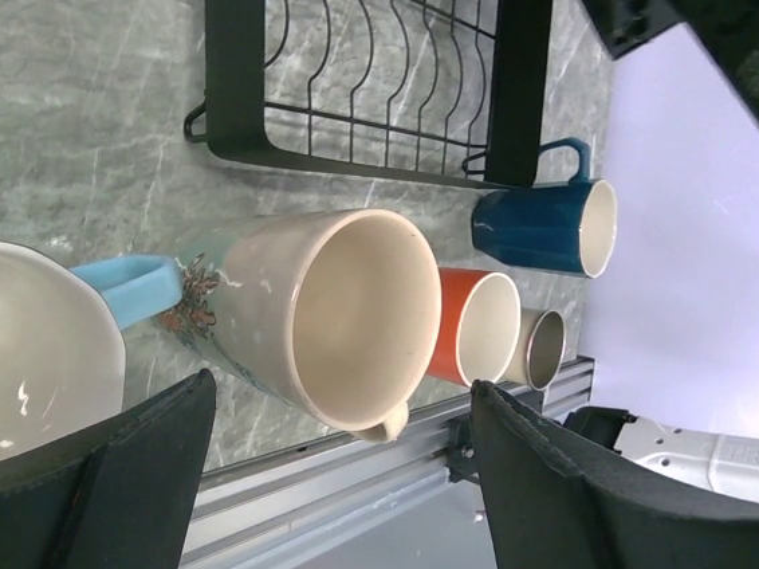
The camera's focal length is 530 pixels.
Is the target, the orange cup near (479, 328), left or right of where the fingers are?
right

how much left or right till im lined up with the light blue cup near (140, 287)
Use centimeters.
7.3 cm to the left

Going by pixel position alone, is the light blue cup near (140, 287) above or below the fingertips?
above

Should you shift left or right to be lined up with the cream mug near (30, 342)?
left

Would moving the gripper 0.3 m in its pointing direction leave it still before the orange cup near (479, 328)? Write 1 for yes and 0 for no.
0

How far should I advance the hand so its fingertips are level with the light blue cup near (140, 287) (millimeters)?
44 mm

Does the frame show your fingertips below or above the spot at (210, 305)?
below

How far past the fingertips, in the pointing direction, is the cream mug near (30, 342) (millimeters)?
37 mm

